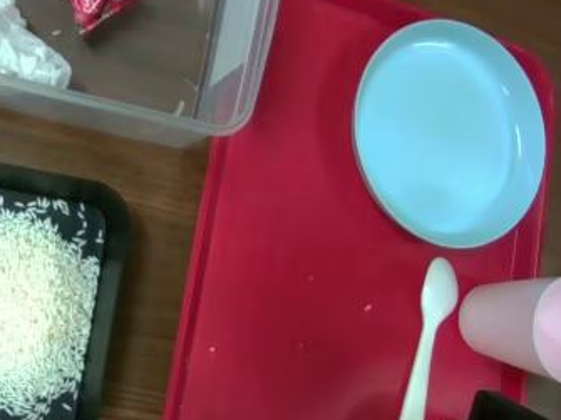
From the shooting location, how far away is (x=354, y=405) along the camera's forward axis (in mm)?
419

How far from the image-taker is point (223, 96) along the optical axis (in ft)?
1.087

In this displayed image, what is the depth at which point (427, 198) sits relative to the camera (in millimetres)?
462

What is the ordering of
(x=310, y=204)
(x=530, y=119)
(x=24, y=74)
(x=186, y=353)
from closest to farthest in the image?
1. (x=24, y=74)
2. (x=186, y=353)
3. (x=310, y=204)
4. (x=530, y=119)

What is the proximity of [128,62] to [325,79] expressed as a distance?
0.507 feet

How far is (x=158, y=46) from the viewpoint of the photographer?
15.17 inches

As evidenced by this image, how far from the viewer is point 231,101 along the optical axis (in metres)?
0.314

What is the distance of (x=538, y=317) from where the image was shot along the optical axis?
38.7 centimetres

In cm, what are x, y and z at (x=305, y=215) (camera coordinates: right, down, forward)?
(1.7, 0.4, 41.9)

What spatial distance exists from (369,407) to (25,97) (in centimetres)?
32.9

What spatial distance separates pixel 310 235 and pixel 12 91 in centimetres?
23.3

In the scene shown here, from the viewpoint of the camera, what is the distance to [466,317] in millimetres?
454

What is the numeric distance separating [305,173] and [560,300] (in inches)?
7.67

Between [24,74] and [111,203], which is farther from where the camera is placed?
[111,203]

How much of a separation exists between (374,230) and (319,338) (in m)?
0.096

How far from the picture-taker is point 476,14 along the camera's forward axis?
509 millimetres

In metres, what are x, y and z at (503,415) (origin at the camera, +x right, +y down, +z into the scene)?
(0.034, 0.032, 0.089)

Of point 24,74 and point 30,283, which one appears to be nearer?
point 24,74

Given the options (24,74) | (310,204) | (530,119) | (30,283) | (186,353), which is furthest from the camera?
(530,119)

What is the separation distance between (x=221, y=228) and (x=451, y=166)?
207 mm

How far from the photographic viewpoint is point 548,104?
515 millimetres

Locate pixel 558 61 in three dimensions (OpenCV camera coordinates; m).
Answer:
(0.254, -0.138, 0.544)

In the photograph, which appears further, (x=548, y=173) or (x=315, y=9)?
(x=548, y=173)
